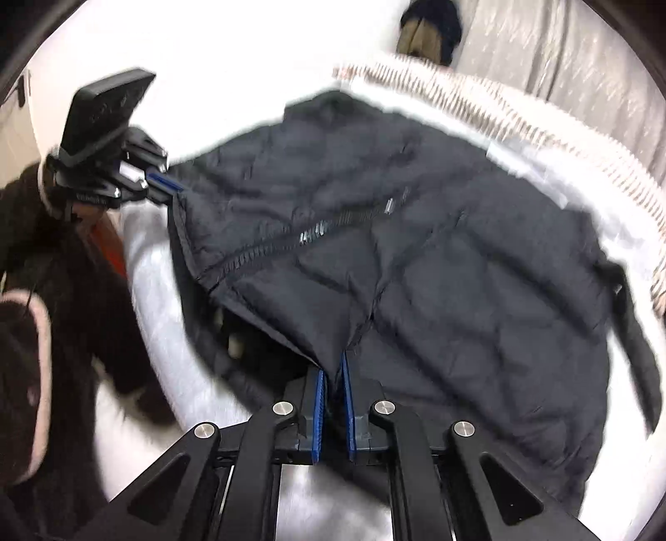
Estimate how far from the lens the striped blanket at (499,112) is.
Options: 47.1in | 22.2in | 10.5in | 5.0in
22.2in
Work out how far point (300,127) is from the camera's viewpoint.
Options: 13.1in | 28.6in
13.1in
Which of point (509,407) and point (482,286) is at the greater distance from the camera?
Options: point (482,286) | point (509,407)
point (482,286)
